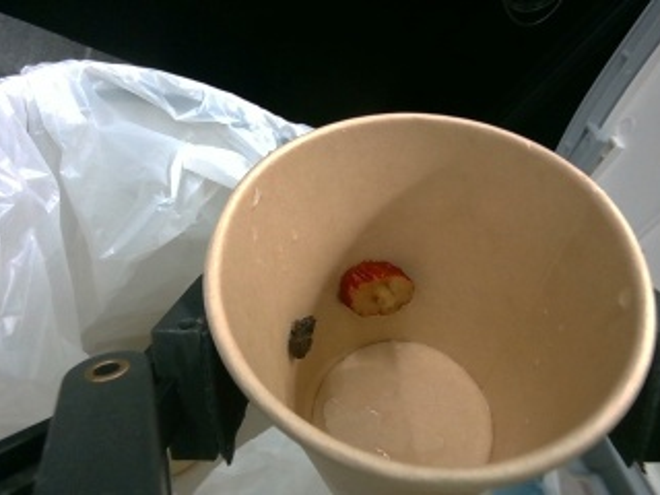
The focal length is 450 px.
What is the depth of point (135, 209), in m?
0.156
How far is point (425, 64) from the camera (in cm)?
141.9
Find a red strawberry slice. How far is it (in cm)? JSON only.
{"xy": [376, 287], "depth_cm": 13.1}
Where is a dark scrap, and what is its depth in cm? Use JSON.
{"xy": [302, 337], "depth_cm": 12.0}
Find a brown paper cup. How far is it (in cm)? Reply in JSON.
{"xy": [427, 300], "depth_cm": 14.6}
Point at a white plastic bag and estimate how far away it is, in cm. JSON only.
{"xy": [46, 217], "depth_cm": 13.2}
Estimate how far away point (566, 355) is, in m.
0.087
